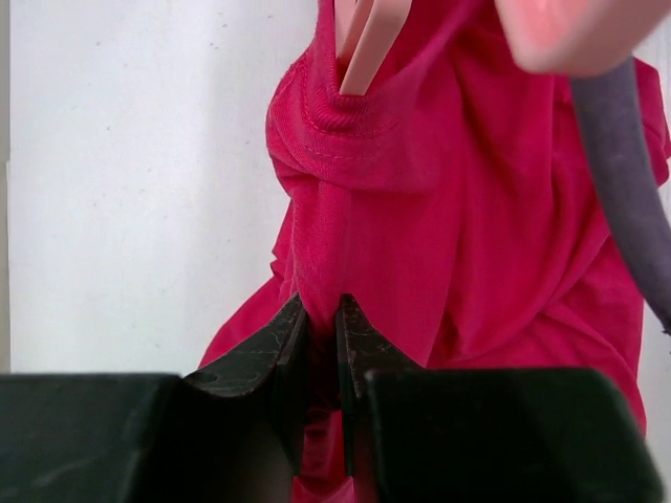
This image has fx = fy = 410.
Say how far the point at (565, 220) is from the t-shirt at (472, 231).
approx. 50 millimetres
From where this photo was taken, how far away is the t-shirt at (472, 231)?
approx. 237 millimetres
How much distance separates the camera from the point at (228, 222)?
approx. 342 millimetres
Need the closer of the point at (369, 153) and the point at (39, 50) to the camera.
the point at (369, 153)
